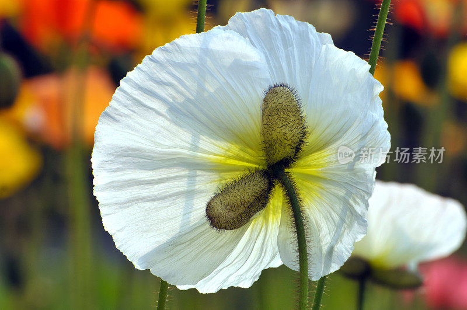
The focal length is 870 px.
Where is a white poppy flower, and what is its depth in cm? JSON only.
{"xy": [223, 142], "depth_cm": 23.5}
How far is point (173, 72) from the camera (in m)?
0.22
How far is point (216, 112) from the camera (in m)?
0.23
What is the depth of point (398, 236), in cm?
34.7
